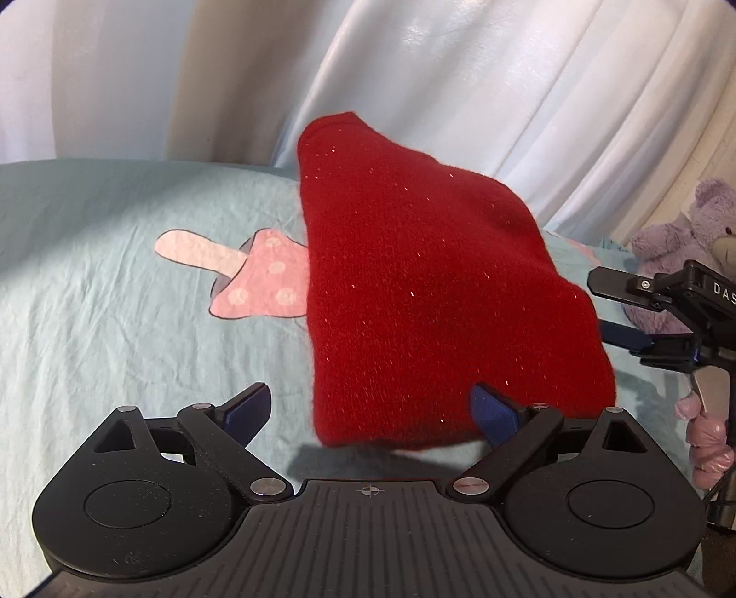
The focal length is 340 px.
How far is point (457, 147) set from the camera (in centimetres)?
47.0

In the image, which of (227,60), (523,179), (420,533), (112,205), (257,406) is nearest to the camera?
(420,533)

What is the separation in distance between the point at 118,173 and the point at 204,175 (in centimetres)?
10.3

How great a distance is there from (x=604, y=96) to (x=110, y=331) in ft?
2.273

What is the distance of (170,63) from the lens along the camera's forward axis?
10.17 inches

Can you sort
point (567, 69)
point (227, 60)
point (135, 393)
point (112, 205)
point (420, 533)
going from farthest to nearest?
point (567, 69) > point (227, 60) > point (112, 205) > point (135, 393) > point (420, 533)

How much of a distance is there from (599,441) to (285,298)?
0.222 metres

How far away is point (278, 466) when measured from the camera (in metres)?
0.167

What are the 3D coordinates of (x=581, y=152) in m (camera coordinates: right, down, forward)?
(0.369, -0.271, 0.484)

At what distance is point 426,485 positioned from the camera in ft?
0.205

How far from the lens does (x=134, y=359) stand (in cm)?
17.6

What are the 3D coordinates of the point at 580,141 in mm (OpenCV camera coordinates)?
(359, -283, 464)

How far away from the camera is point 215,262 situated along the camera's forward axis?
9.84 inches

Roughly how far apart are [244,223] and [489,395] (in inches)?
10.11

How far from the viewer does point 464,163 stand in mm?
497

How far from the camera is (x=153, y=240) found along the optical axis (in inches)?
9.49

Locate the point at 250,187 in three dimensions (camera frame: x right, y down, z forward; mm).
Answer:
(-125, -122, 327)

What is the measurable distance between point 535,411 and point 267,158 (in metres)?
0.433

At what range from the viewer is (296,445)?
0.589ft

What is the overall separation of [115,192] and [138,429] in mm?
304

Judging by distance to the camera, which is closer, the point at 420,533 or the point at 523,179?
the point at 420,533

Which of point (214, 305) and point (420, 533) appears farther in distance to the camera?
point (214, 305)

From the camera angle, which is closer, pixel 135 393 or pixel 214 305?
pixel 135 393
